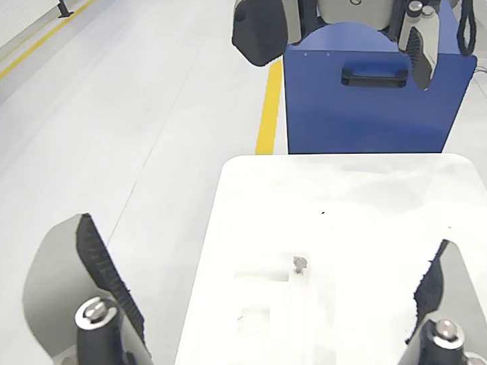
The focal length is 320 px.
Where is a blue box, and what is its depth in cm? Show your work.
Pixel: (373, 103)
Endpoints: (284, 83), (472, 75)
Size in pixels = sqrt((472 - 284)**2 + (83 - 75)**2) = 188 px
True size ~ 40.7 cm
Distance from the camera = focal length * true size / size in pixels = 320 * 40.7 / 188 = 69.3 cm
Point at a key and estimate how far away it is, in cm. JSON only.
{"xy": [299, 263], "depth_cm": 55.5}
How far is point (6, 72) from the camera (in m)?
2.705
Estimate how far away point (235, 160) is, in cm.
81.0
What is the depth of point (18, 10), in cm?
291.7
